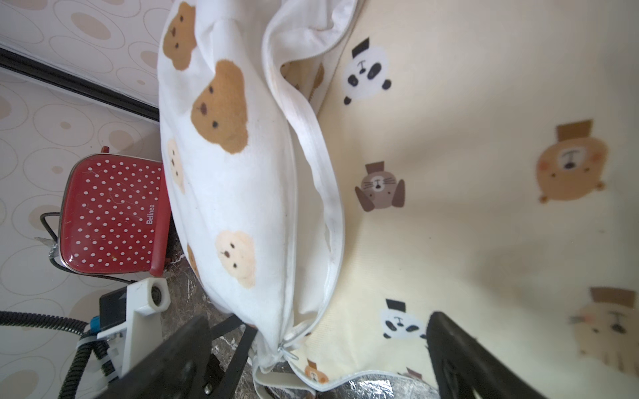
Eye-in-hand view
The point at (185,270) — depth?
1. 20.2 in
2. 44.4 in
1
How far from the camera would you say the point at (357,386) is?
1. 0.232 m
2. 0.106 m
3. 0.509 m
1
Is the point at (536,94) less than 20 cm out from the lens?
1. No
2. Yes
2
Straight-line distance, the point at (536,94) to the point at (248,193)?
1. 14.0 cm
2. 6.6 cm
1
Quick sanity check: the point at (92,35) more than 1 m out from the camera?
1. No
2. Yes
1
